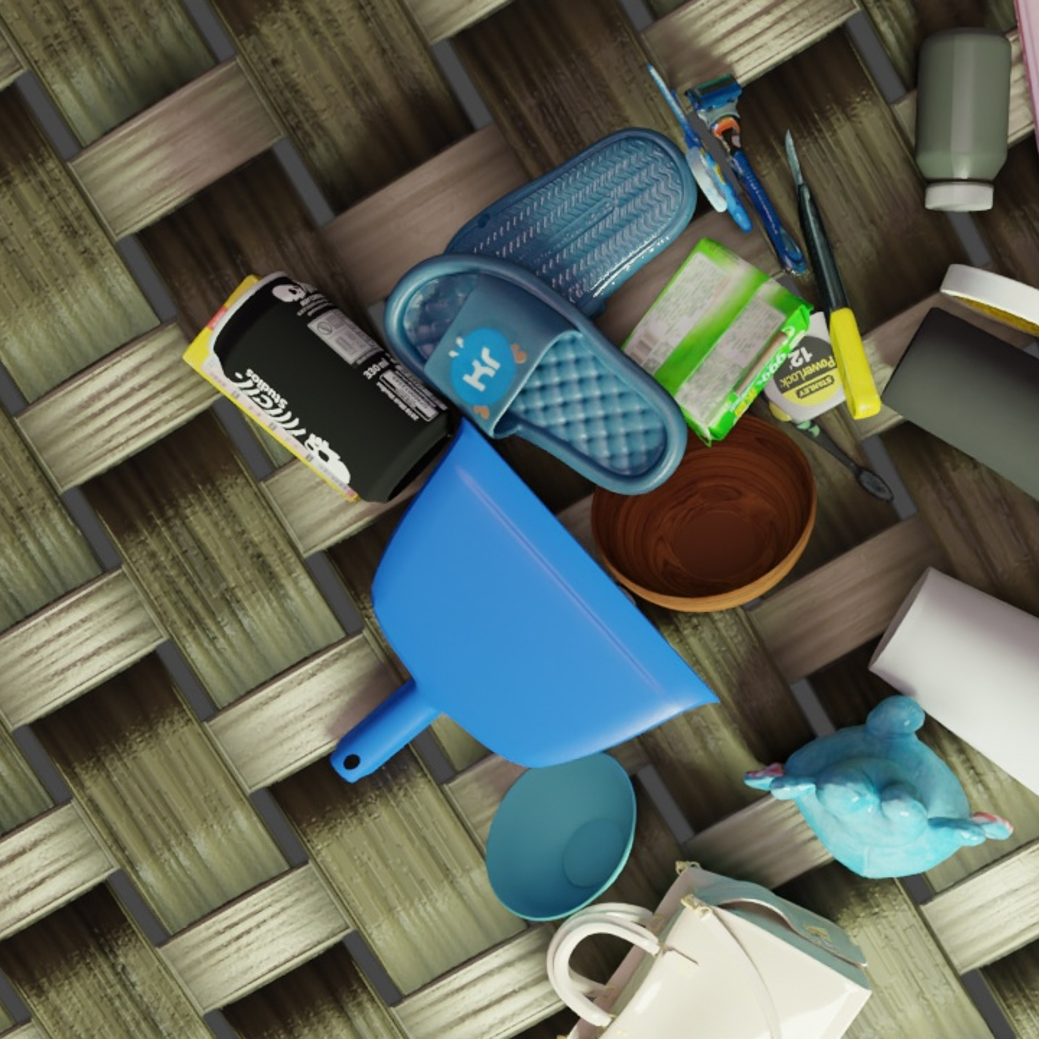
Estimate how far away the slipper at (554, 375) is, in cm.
83.6
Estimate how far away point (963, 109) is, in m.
0.83
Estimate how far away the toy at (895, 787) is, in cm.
86.3
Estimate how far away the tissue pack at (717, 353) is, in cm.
87.3
